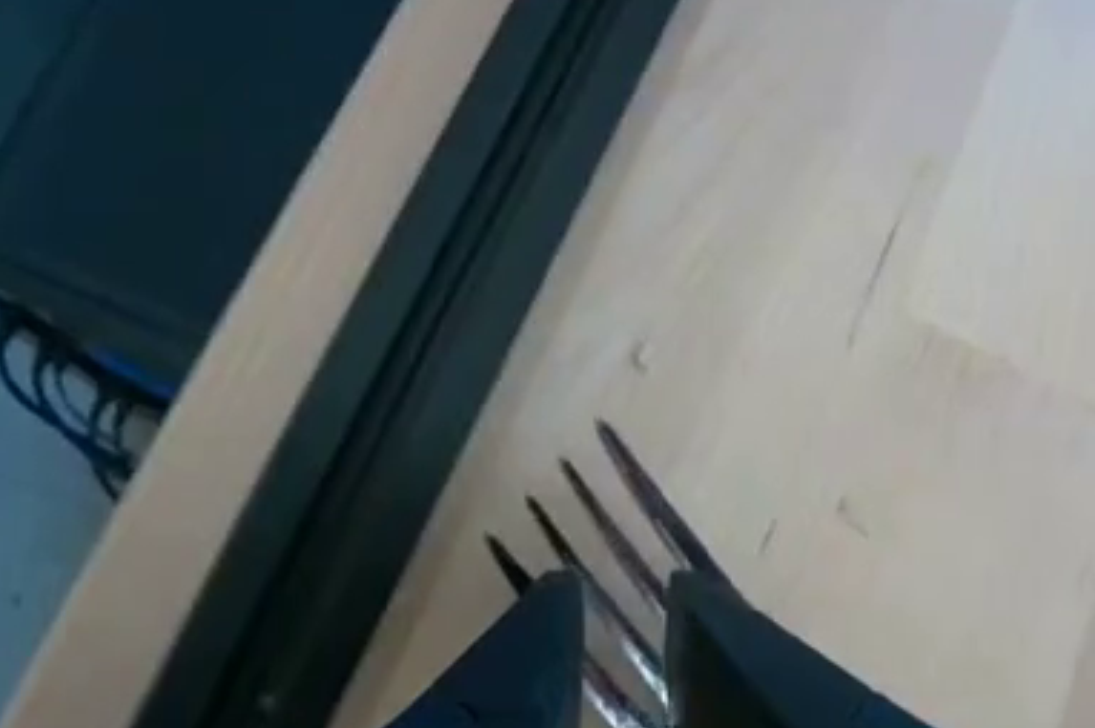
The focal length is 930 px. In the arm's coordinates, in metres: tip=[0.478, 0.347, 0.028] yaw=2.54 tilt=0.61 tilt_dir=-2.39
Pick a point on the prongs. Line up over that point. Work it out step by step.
Prongs: pixel (594, 508)
Spot straight below the gripper: (582, 623)
Offset right in the image ≈ 0.002 m
Offset up in the image ≈ 0.017 m
Image right, in the arm's axes = (cos(yaw), sin(yaw)) = (cos(2.54), sin(2.54)) = (-0.824, 0.566)
Image up, in the arm's axes = (-sin(yaw), cos(yaw)) = (-0.566, -0.824)
Move = offset right × image right + offset up × image up = 0.002 × (-0.824, 0.566) + 0.017 × (-0.566, -0.824) = (-0.011, -0.013) m
Target = tip + move = (0.478, 0.347) + (-0.011, -0.013) = (0.467, 0.334) m
Length of the move = √((-0.011)² + (-0.013)²) = 0.017 m
Lined up before the move (within 0.02 m)? 0.017 < 0.02, so yes
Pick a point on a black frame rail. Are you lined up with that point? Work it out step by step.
Black frame rail: pixel (440, 296)
Spot straight below the gripper: (582, 623)
Offset right in the image ≈ -0.022 m
Offset up in the image ≈ 0.039 m
Image right, in the arm's axes = (cos(yaw), sin(yaw)) = (cos(2.54), sin(2.54)) = (-0.824, 0.566)
Image up, in the arm's axes = (-sin(yaw), cos(yaw)) = (-0.566, -0.824)
Move = offset right × image right + offset up × image up = -0.022 × (-0.824, 0.566) + 0.039 × (-0.566, -0.824) = (-0.004, -0.045) m
Target = tip + move = (0.478, 0.347) + (-0.004, -0.045) = (0.474, 0.302) m
Length of the move = √((-0.004)² + (-0.045)²) = 0.045 m
Lined up (within 0.02 m)? 0.045 ≥ 0.02, so no
